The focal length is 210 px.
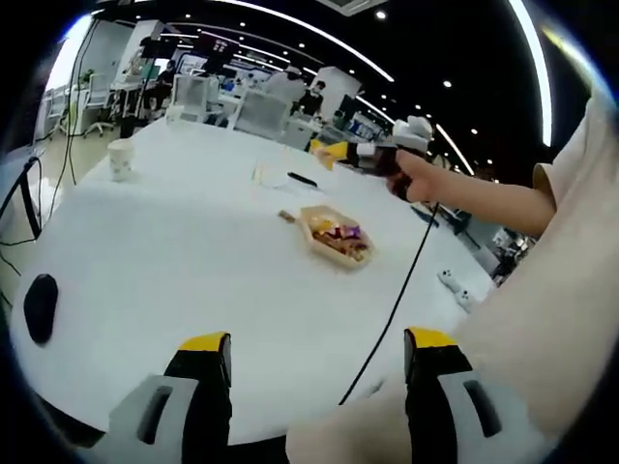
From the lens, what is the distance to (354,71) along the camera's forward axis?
166.65 inches

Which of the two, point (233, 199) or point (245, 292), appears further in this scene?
point (233, 199)

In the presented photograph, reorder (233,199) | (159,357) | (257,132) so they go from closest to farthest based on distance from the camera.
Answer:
1. (159,357)
2. (233,199)
3. (257,132)

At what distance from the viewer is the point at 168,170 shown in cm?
41.8

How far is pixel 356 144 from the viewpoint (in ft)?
1.10

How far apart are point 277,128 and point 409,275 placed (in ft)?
5.52

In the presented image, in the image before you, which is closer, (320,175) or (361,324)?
(361,324)

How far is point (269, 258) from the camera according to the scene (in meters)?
0.37

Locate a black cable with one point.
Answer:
(398,299)

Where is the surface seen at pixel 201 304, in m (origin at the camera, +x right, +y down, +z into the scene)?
(-0.151, 0.089, 0.237)

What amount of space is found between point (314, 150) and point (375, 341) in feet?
1.23

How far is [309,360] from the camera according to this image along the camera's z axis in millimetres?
248

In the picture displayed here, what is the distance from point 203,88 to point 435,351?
2.17 metres

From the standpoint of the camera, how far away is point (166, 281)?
230 mm

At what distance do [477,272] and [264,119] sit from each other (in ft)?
6.96

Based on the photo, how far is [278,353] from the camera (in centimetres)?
23.6

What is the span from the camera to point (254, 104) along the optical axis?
4.702 feet

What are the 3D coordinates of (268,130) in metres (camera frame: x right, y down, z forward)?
(-0.418, -0.988, 1.659)
